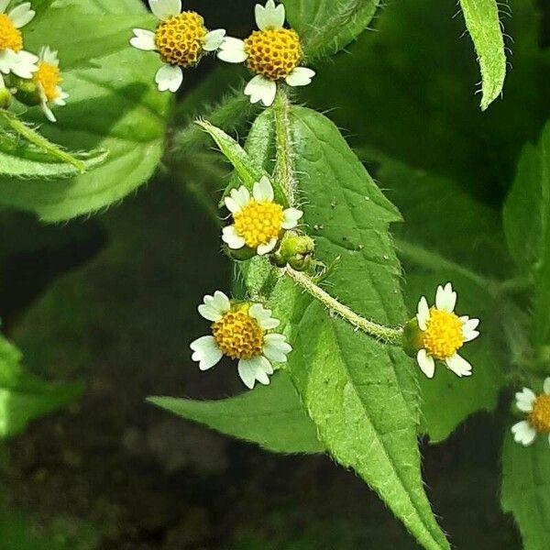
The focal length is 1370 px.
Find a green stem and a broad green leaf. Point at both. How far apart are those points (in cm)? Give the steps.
Green stem: pixel (346, 311), depth ≈ 9.2 cm
Broad green leaf: pixel (254, 416), depth ≈ 10.5 cm
Difference in the image plane ≈ 1.1 cm
Depth difference = 10.5 − 9.2 = 1.3 cm
Total distance = √(difference in the image plane² + depth difference²) = √(1.1² + 1.3²) = 1.7 cm
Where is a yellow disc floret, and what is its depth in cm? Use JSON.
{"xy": [273, 52], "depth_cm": 9.9}
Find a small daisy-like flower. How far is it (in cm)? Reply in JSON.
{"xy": [240, 338], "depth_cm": 9.3}
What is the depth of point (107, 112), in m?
0.111
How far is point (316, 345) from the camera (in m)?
0.096
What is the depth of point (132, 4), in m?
0.110
